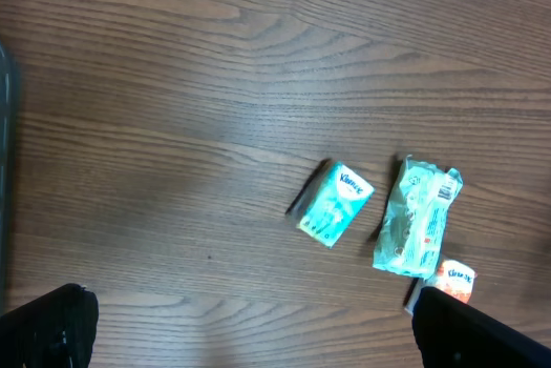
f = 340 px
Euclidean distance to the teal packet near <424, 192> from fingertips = 30.4 centimetres
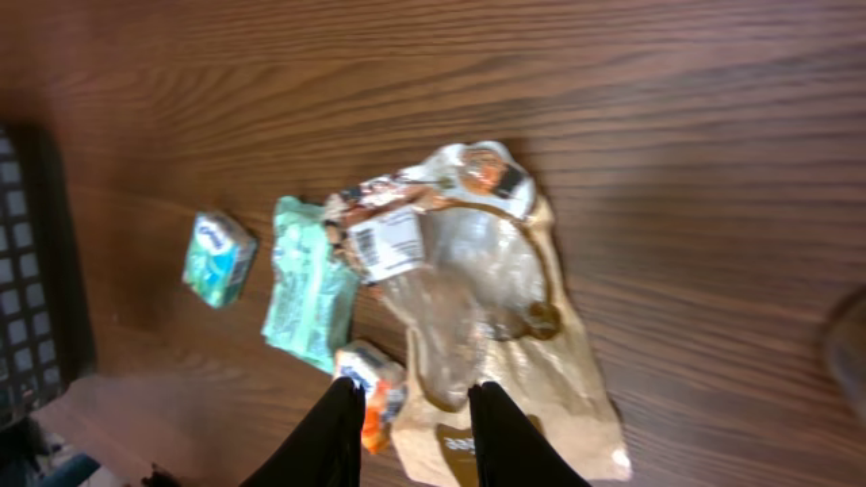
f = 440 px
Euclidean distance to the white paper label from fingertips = 18.6 centimetres
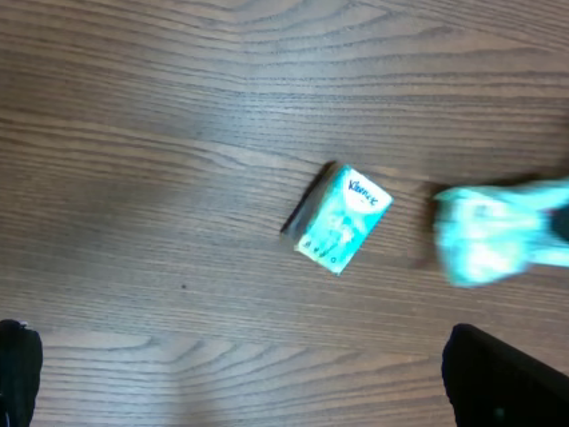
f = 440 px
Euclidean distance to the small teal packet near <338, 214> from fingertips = 24.1 centimetres
